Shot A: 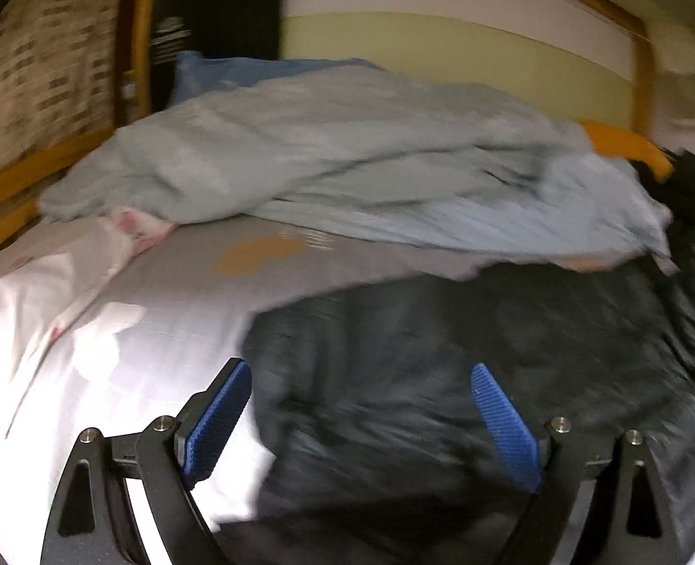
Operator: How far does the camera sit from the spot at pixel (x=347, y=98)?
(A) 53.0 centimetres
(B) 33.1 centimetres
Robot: A
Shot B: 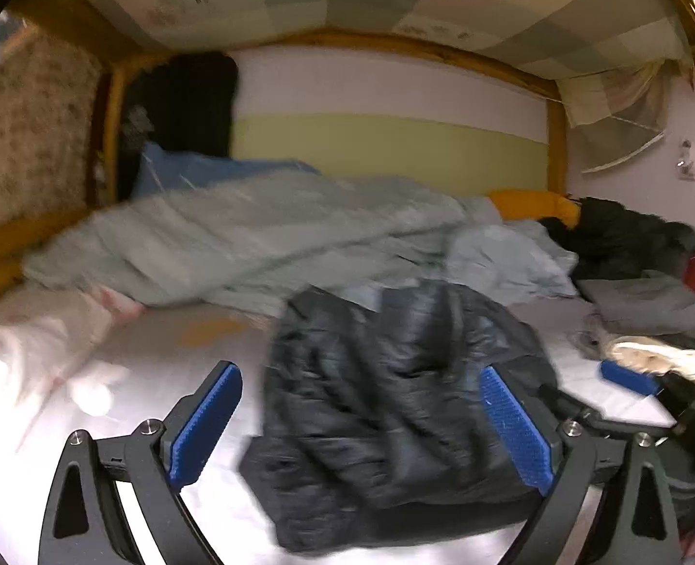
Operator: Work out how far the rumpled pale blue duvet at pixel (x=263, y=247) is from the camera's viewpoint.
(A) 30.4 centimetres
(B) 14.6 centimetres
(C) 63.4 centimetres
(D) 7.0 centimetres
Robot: C
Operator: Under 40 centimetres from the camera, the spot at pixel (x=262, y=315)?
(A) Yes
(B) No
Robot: B
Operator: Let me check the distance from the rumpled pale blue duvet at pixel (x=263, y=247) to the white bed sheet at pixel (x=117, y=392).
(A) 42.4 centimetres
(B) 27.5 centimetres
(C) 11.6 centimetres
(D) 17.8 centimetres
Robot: A
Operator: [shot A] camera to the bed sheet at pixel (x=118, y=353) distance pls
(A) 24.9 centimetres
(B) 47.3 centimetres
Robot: A
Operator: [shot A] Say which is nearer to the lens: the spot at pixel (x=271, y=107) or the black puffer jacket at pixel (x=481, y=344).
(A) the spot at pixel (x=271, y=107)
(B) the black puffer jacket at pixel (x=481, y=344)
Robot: B
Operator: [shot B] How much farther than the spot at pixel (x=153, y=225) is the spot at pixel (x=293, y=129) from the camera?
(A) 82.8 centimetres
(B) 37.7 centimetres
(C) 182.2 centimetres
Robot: B
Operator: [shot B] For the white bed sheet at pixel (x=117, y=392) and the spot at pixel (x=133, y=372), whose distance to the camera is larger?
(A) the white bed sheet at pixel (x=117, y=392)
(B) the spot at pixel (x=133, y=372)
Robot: B
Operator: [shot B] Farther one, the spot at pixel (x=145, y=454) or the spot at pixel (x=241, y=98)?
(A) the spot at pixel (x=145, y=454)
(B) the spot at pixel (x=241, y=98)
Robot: B
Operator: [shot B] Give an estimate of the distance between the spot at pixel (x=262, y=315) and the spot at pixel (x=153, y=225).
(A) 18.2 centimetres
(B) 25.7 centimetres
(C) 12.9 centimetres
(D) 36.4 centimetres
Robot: D
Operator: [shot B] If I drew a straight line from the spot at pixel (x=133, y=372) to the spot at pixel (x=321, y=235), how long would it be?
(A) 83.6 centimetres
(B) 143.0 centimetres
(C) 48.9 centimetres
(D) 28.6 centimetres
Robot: C
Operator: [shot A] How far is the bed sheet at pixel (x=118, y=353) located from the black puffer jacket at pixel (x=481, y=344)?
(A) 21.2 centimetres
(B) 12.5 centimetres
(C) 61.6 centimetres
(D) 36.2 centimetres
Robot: D
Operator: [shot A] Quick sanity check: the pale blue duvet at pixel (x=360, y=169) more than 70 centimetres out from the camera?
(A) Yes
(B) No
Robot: B
